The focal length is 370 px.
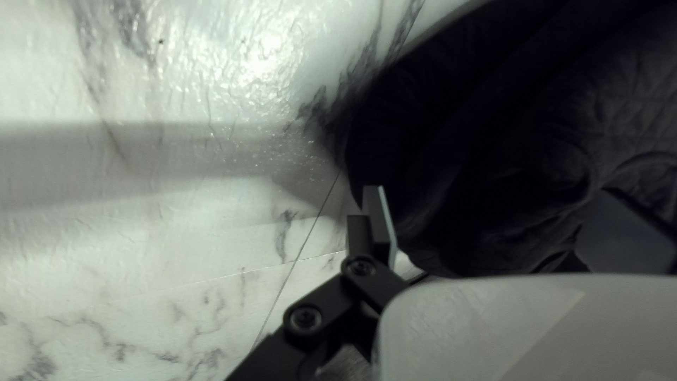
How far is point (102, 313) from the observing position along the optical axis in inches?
9.52

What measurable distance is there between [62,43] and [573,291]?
165mm

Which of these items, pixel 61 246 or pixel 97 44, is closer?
pixel 97 44

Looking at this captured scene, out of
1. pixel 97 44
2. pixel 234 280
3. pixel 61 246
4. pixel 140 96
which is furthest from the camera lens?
pixel 234 280

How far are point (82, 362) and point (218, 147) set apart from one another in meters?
0.211

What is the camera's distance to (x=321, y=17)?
16.4 centimetres

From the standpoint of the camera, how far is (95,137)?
155 millimetres

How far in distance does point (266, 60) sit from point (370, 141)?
2.72 inches

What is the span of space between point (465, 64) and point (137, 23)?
0.159 m

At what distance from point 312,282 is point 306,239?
0.265ft

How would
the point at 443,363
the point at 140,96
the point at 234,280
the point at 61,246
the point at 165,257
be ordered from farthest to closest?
the point at 234,280 → the point at 165,257 → the point at 61,246 → the point at 140,96 → the point at 443,363

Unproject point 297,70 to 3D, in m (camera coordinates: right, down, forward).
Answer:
(-0.015, -0.059, 0.178)

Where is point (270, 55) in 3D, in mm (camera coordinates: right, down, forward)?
(-25, -61, 166)

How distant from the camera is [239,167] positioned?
0.676ft

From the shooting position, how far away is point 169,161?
0.181m

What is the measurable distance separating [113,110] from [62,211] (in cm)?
6.1

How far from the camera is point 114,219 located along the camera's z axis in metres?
0.191

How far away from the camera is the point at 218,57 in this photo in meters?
0.155

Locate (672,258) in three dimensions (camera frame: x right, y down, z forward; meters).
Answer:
(0.103, 0.020, 0.110)

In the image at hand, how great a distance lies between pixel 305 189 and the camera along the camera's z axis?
0.819 ft

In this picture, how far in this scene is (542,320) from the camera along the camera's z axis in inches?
2.76

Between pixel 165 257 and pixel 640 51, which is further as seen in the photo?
pixel 165 257

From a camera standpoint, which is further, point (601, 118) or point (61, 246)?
point (61, 246)
